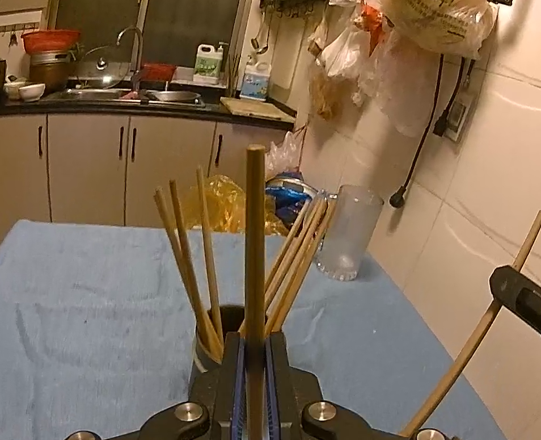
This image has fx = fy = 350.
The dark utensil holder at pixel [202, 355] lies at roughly 10.9 inches from the camera.
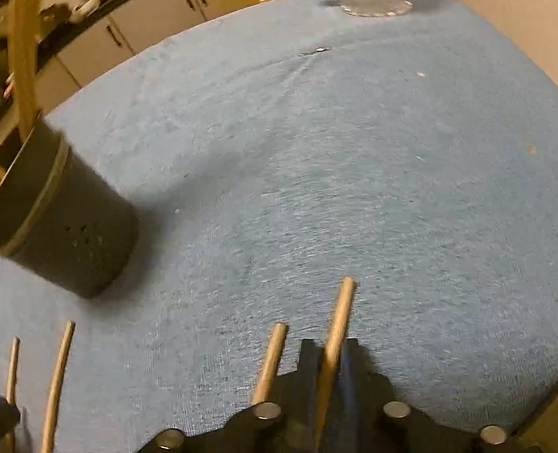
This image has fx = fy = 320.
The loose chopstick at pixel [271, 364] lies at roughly 4.9 inches from the camera.
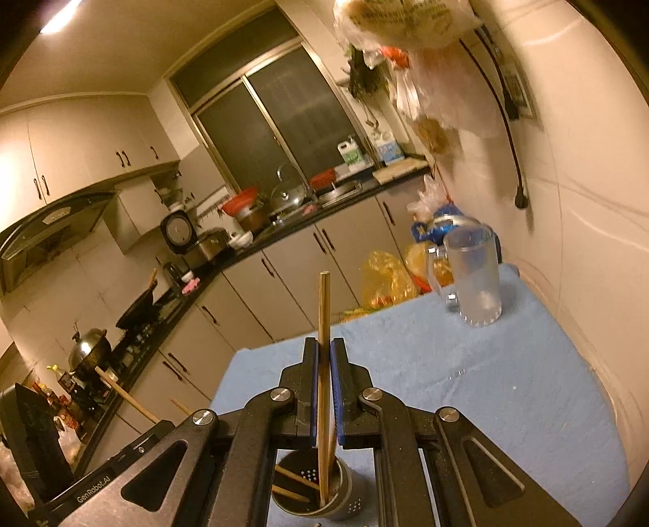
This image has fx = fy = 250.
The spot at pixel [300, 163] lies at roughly 70.8 inches from the camera.
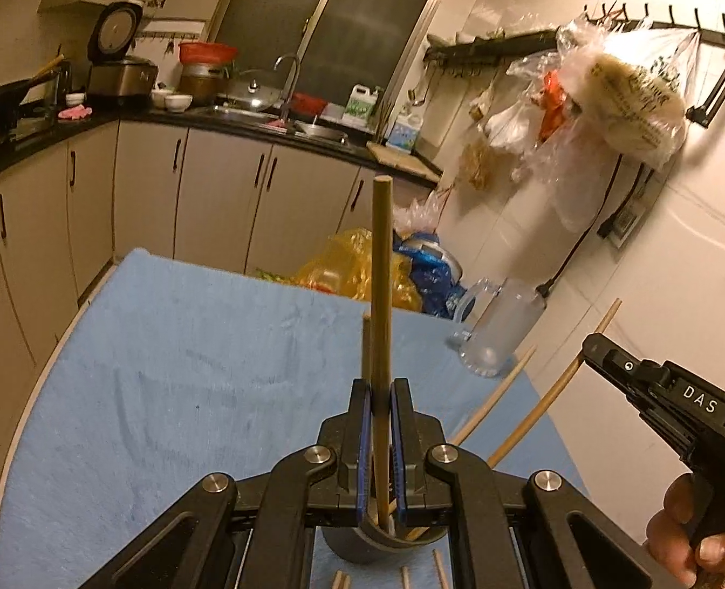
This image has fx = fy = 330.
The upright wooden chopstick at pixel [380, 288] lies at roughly 3.8 inches from the camera.
